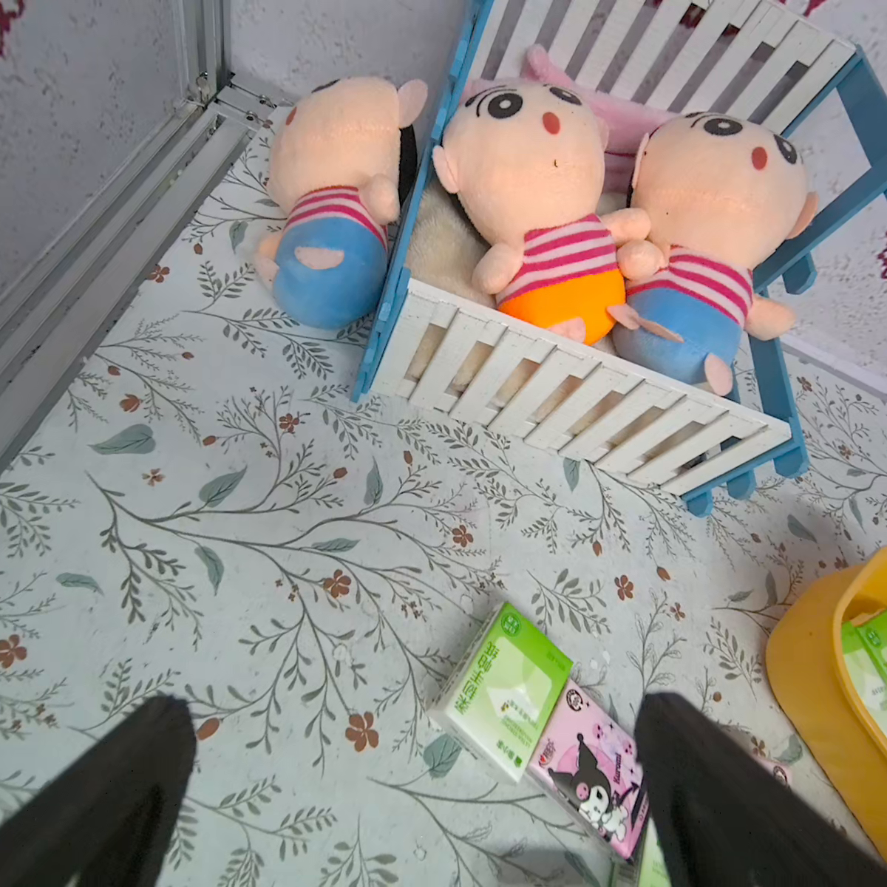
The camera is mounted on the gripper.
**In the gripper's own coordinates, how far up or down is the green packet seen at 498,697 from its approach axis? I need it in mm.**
153 mm down

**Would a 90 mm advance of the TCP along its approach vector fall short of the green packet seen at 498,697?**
yep

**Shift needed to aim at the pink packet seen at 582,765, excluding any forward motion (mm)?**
85 mm right, then 185 mm down

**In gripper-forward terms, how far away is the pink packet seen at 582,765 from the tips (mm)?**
106 mm

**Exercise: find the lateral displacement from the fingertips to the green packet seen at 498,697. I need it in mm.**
39 mm right

